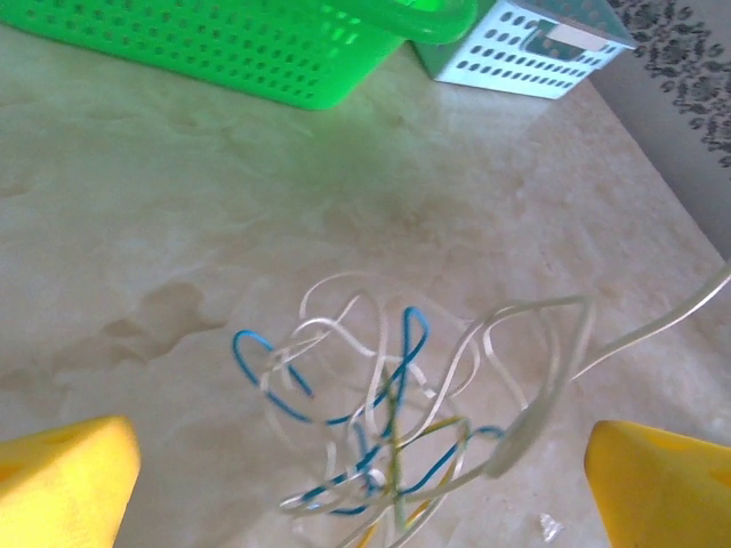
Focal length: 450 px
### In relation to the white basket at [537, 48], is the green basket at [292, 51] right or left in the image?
Left.

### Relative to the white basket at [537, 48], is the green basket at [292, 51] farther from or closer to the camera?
Closer.

